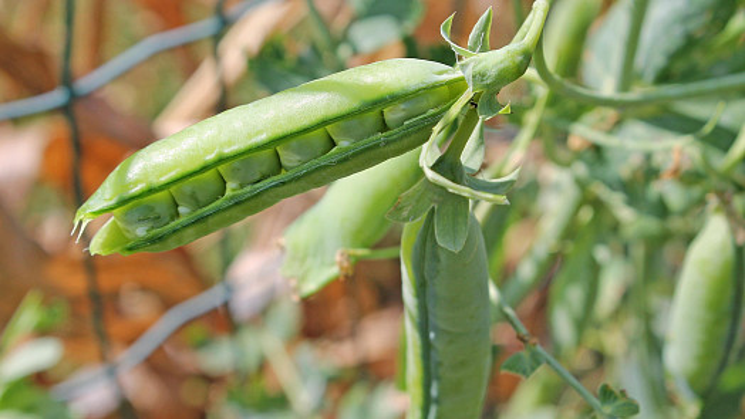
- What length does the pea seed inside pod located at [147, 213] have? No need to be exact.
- 1 cm
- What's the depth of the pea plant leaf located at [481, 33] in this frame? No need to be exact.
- 22 cm
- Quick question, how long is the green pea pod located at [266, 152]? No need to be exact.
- 7 cm
